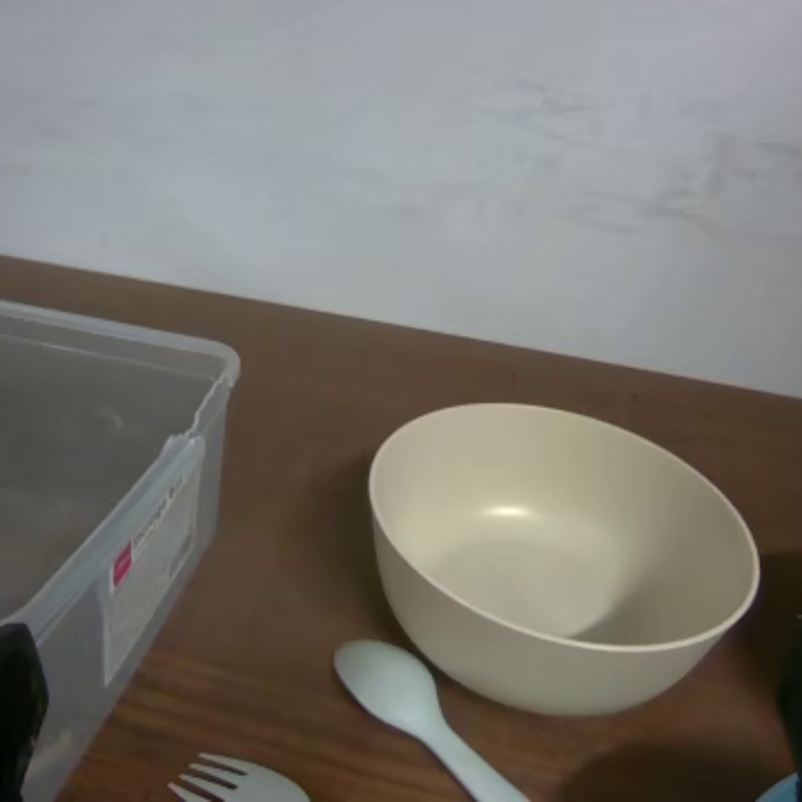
Seen from the wrist camera, the spoon sits off the gripper axis vertically, at 6 inches down.
From the end effector fingertips to the cream bowl at column 569, row 564 it is 12 inches.
Distance from the fingertips to the container at column 10, row 504: 13 inches.
